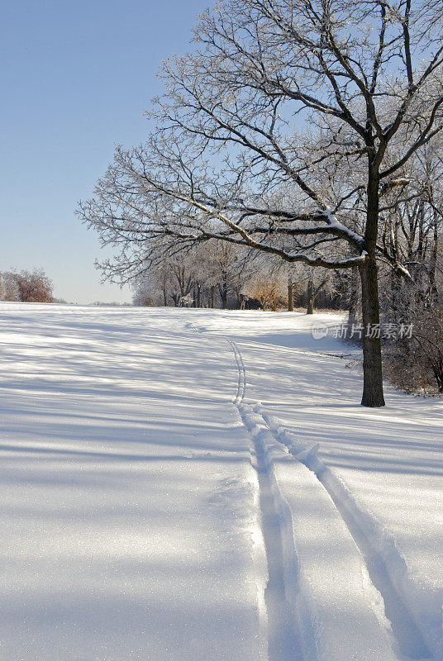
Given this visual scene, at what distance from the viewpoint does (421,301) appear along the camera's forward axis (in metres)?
11.7

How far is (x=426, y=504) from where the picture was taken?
9.15 feet

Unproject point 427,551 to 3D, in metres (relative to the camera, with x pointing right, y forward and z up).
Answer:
(1.12, 2.19, -1.20)

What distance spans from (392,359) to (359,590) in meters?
11.1

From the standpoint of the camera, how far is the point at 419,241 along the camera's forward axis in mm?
14383

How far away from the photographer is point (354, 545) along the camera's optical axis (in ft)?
7.42

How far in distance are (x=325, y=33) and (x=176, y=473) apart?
7.24 meters

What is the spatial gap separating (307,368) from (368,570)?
39.3 ft

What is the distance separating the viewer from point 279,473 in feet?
10.8

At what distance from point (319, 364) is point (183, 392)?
27.8 feet

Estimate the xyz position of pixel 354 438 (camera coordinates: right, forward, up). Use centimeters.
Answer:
(152, 461, -123)

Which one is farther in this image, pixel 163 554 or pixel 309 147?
pixel 309 147

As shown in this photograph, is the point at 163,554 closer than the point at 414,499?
Yes

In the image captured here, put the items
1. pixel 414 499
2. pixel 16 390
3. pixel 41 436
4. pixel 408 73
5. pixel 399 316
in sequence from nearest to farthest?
pixel 414 499 → pixel 41 436 → pixel 16 390 → pixel 408 73 → pixel 399 316

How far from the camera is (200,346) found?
49.8 feet

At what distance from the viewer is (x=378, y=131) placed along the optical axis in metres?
7.25

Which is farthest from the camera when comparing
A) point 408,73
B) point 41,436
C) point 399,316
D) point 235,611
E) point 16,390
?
point 399,316

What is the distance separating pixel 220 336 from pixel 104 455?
1619cm

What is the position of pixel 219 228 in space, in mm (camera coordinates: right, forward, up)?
(-42, 8258, 2092)

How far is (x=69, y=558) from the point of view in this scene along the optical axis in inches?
76.4

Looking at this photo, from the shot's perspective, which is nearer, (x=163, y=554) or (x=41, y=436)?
(x=163, y=554)

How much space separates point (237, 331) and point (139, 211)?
15.5 metres

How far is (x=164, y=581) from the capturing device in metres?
1.85
